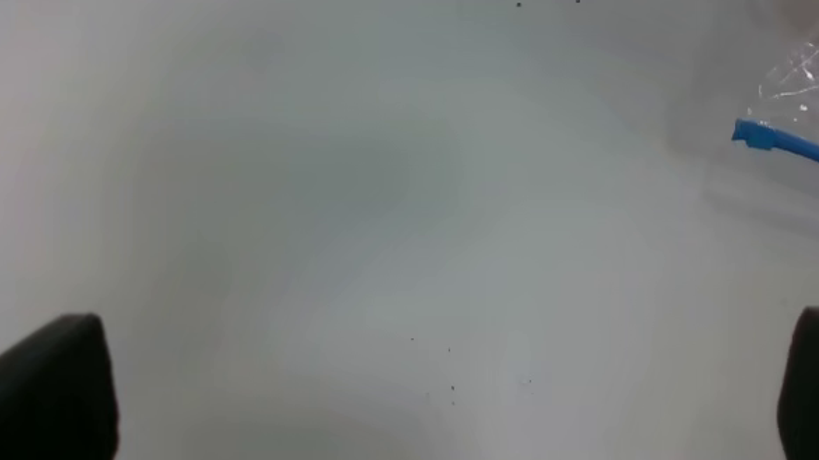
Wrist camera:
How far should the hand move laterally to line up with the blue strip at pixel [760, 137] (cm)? right by 17.2 centimetres
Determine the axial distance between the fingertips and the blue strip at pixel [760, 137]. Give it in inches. 12.2 inches
